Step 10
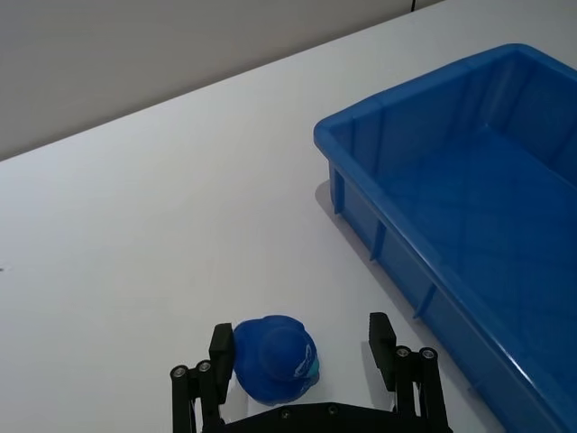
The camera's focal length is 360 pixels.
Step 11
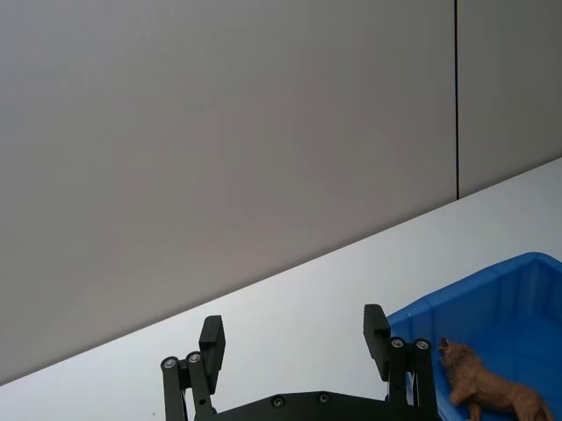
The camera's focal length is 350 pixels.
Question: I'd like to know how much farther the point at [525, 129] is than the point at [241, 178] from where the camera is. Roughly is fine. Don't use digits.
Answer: eleven centimetres

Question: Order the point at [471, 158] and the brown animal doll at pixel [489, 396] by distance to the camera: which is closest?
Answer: the brown animal doll at pixel [489, 396]

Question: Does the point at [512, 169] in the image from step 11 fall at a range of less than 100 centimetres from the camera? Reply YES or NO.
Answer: YES

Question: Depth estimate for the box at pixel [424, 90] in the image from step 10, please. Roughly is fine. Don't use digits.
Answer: twenty-two centimetres

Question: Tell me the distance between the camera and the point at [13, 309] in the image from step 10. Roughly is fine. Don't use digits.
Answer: twenty-two centimetres

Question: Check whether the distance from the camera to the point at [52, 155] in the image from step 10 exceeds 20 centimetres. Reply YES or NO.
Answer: YES

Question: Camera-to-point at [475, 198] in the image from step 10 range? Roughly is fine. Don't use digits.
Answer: twenty-five centimetres

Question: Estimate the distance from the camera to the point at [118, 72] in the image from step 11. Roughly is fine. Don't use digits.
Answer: thirty-three centimetres

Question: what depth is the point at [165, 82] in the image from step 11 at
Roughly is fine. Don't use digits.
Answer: thirty-five centimetres

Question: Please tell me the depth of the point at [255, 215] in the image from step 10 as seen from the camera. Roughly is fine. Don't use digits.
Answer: twenty-six centimetres

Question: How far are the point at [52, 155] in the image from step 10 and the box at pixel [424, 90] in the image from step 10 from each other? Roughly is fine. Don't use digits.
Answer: thirty centimetres

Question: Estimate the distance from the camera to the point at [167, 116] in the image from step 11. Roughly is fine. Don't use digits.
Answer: thirty-six centimetres

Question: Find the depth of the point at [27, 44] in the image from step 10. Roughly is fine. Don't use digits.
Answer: twenty-eight centimetres

